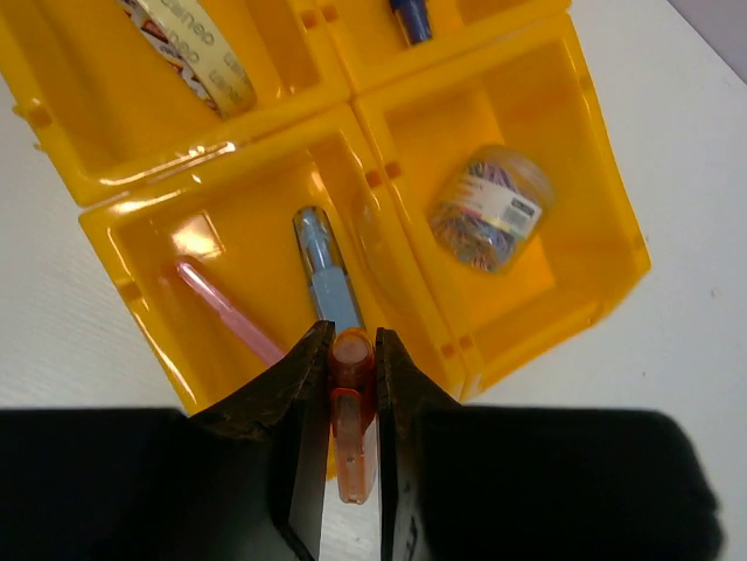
Along the gripper's pointing direction, the blue marker at column 333, row 297 lies ahead of the fingertips by eight centimetres.
Taken left-right from the claw, the blue marker at column 333, row 297 is located two centimetres to the left.
Measured along the approach axis, the fingertips are short of the pink marker at column 245, row 330 by six centimetres.
